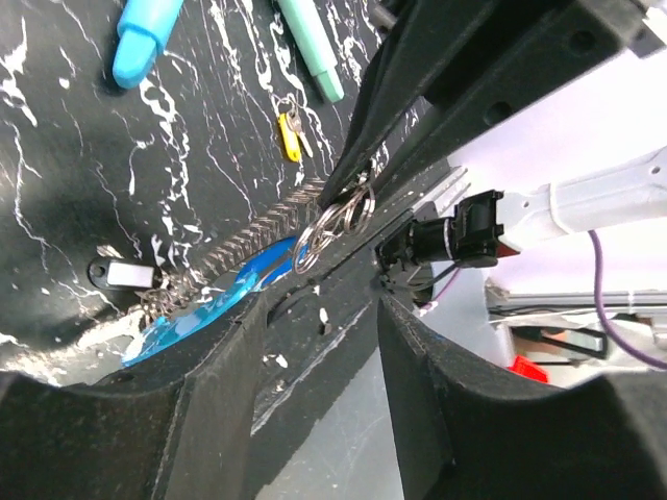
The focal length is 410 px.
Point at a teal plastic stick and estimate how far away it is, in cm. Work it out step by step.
Position in the image: (314, 53)
Edges: (300, 54), (329, 41)
Apparent span = sqrt((329 - 300)**2 + (54 - 41)**2) = 32 px
True span ~ 3.3 cm
Distance from the camera = focal length * true span / apparent span = 410 * 3.3 / 32 = 42.3 cm
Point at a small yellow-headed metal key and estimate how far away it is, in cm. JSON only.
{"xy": [289, 136], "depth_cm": 41.5}
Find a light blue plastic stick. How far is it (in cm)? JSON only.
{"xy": [147, 31], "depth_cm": 27.6}
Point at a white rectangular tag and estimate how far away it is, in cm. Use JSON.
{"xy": [130, 273], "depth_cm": 27.7}
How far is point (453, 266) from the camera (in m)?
0.640
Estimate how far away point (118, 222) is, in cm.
27.7
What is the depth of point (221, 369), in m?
0.089
